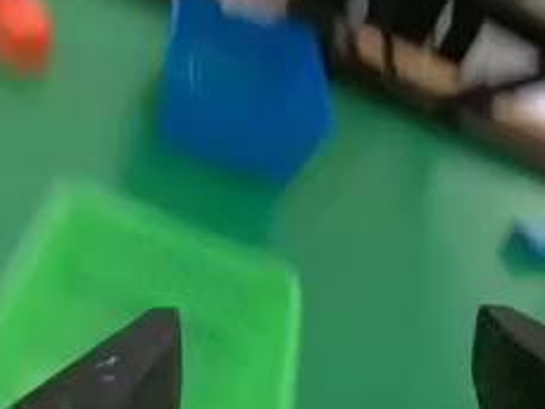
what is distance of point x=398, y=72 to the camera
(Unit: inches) 27.4 in
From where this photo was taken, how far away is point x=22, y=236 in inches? 14.7 in
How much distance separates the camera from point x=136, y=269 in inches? 14.1 in
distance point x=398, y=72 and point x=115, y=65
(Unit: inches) 10.9 in
